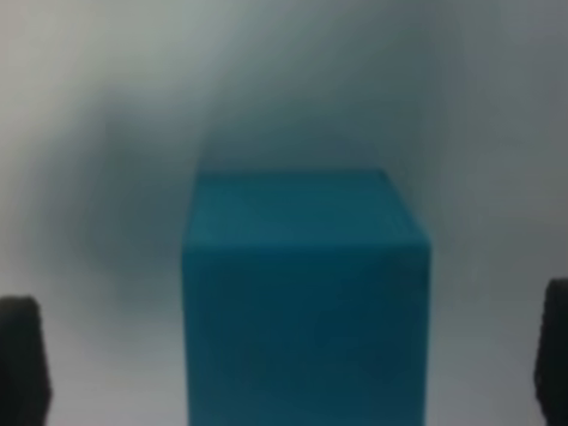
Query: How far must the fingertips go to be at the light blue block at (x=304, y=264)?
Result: roughly 11 mm
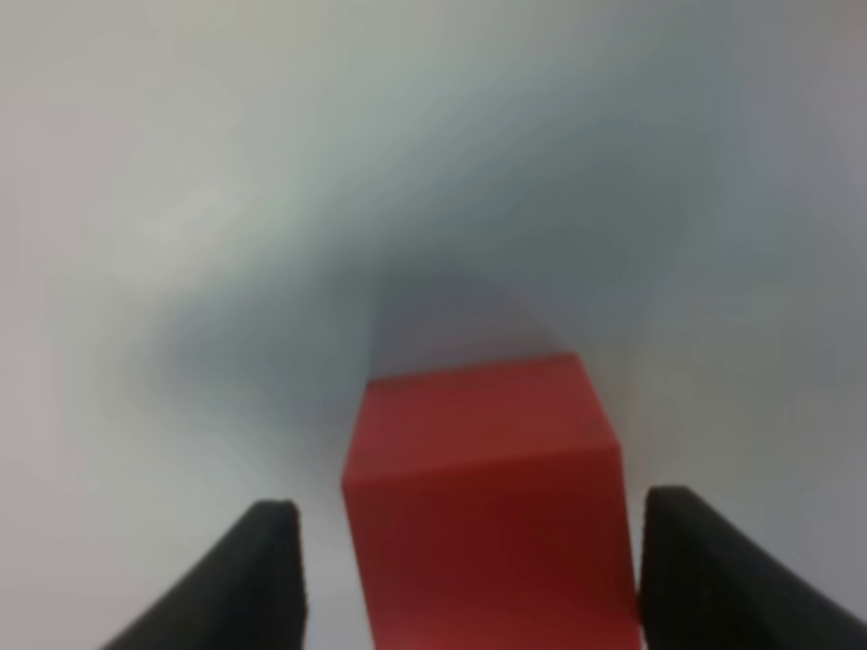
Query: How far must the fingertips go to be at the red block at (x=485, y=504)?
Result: roughly 6 mm
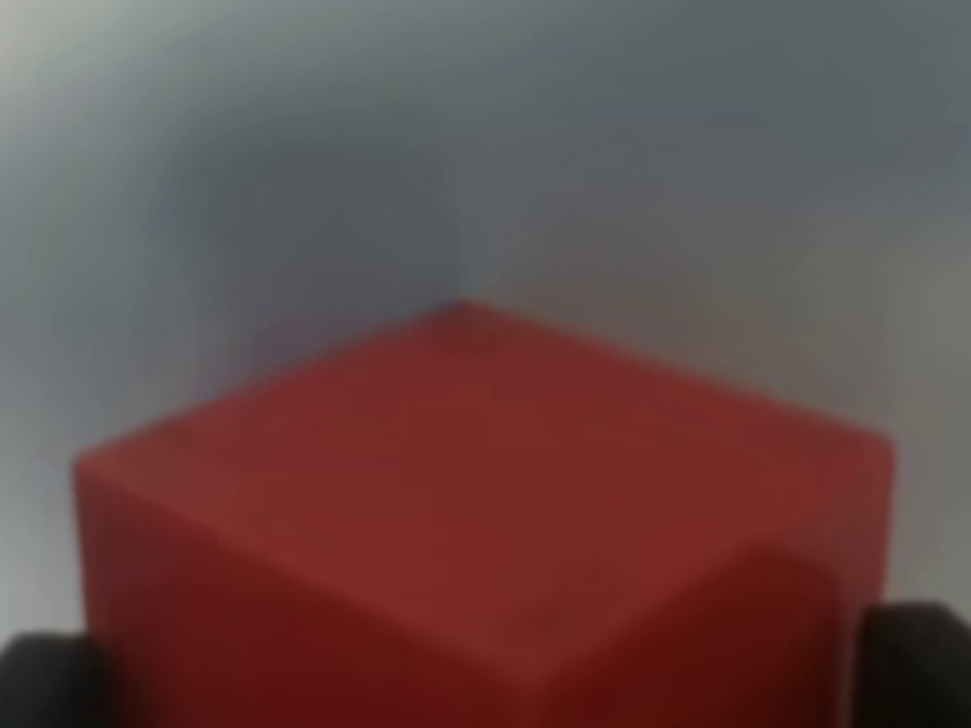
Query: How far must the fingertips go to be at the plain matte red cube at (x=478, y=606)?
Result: roughly 19 mm
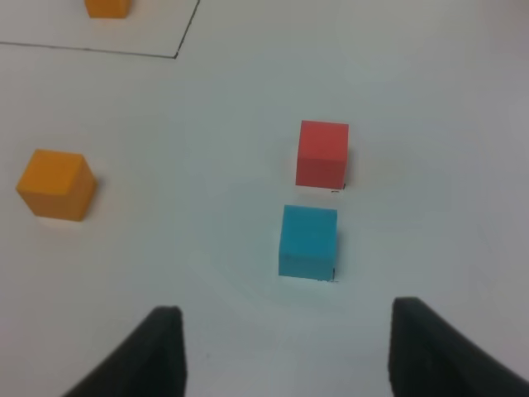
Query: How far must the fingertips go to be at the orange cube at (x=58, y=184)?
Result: roughly 324 mm
